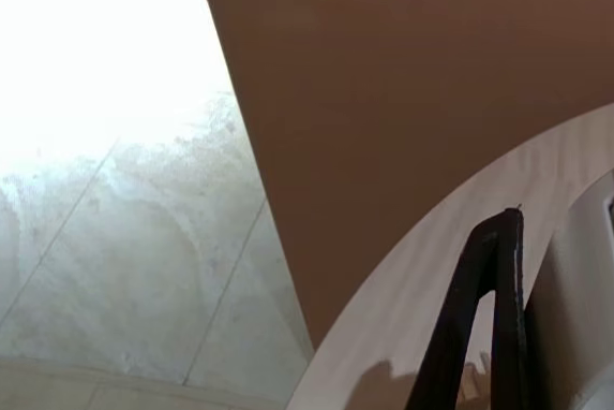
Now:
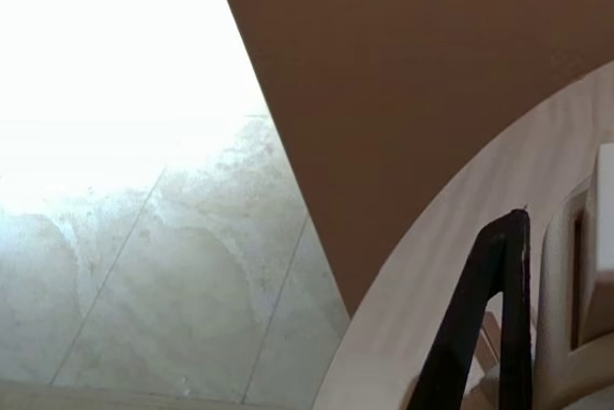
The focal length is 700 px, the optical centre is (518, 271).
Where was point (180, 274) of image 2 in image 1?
[129, 248]
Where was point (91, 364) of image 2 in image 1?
[28, 333]
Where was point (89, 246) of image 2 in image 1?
[33, 210]
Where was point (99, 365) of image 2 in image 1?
[36, 335]
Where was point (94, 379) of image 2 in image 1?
[31, 349]
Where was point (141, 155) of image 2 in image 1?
[96, 122]
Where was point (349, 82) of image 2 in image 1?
[328, 94]
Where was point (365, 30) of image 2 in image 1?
[349, 49]
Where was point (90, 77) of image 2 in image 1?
[46, 35]
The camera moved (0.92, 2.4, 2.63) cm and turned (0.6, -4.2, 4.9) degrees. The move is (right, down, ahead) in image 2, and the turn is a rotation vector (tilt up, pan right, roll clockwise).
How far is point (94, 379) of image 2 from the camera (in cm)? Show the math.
Same point in image 1: (31, 349)
Lens distortion: too large to triangulate
Depth ≈ 115.5 cm
